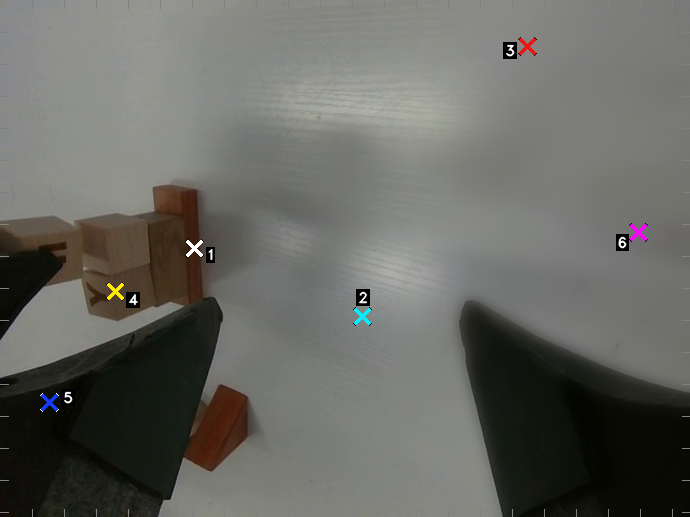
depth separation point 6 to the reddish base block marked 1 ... 4.8 inches
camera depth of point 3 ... 7.5 inches
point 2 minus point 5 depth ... 7.9 inches
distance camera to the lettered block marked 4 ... 10.3 inches
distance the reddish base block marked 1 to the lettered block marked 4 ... 2.6 inches
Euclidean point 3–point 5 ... 8.5 inches
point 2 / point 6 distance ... 6.1 inches
